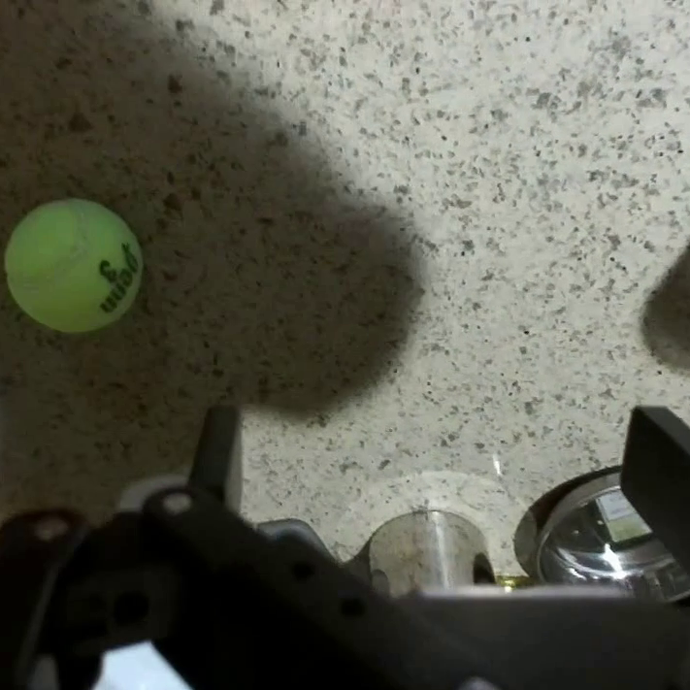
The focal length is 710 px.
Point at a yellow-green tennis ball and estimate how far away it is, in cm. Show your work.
Location: (73, 248)
Endpoints: (5, 265), (142, 265)
Span in pixels = 142 - 5 = 137 px
True span ~ 6.5 cm
Depth = focal length * true span / span in pixels = 710 * 6.5 / 137 = 33.7 cm
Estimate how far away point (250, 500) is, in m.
0.510
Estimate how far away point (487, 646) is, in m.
0.085
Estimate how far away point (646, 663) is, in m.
0.084
